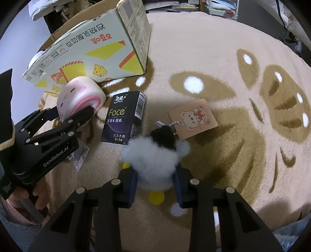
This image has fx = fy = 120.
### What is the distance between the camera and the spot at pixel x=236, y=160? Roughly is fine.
Approx. 4 inches

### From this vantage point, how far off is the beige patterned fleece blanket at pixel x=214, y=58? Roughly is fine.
Approx. 6 inches

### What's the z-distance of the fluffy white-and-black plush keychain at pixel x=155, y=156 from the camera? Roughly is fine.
Approx. 4 inches

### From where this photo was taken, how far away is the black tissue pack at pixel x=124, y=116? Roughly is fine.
Approx. 5 inches

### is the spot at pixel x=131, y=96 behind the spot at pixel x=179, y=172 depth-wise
Yes

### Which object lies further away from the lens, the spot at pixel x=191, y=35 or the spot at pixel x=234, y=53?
The spot at pixel x=191, y=35

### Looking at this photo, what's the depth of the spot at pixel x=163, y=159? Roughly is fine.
Approx. 4 inches

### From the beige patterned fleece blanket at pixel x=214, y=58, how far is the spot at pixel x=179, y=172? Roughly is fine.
Approx. 7 inches

